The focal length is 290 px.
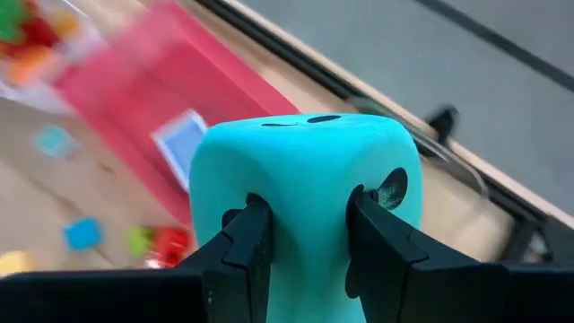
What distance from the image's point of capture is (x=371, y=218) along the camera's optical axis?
82 mm

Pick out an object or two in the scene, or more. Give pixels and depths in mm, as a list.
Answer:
- soft teal dotted die (305, 193): 86 mm

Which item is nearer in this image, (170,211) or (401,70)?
(170,211)

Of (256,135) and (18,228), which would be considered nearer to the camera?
(256,135)

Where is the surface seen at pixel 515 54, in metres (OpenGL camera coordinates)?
(0.995, 0.452, -1.252)

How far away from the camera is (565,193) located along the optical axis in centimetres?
110.1

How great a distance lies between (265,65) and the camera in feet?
1.416

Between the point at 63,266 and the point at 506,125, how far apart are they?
1.454 meters

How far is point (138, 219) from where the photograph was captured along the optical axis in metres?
0.379

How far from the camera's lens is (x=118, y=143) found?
1.327 ft

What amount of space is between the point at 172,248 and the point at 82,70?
248 mm

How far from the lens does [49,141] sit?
1.252 ft

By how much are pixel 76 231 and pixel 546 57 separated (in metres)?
1.729

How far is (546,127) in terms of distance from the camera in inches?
46.12

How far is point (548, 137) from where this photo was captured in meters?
1.162

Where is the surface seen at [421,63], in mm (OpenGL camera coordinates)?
(580, 407, -1238)

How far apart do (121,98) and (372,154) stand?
1.398 feet

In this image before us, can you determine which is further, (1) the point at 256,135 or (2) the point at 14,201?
(2) the point at 14,201
